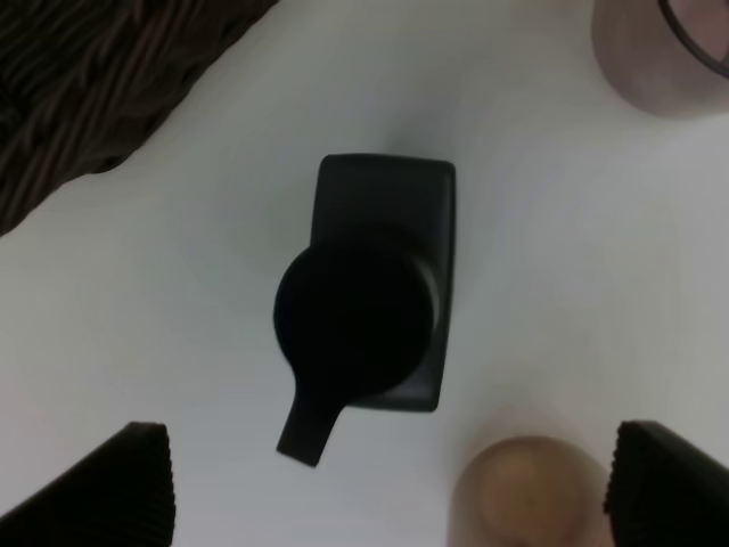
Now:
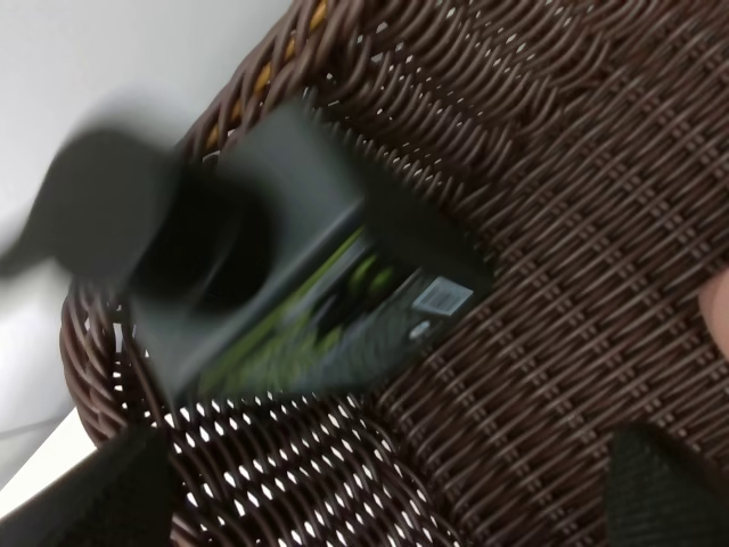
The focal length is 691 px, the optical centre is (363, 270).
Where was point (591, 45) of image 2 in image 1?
out of view
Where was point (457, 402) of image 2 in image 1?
out of view
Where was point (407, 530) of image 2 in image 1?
out of view
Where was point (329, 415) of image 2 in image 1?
out of view
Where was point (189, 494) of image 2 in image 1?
out of view
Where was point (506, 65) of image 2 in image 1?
out of view
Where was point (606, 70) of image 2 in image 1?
out of view
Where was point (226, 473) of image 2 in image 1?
out of view
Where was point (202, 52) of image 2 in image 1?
out of view
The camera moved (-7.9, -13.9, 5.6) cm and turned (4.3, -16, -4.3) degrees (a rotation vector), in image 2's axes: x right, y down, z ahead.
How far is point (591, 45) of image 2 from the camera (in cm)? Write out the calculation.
Same point in image 1: out of view, so can't triangulate
Estimated depth ~ 20.6 cm
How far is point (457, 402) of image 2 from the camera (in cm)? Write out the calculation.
Same point in image 1: out of view, so can't triangulate
Estimated depth ~ 24.0 cm
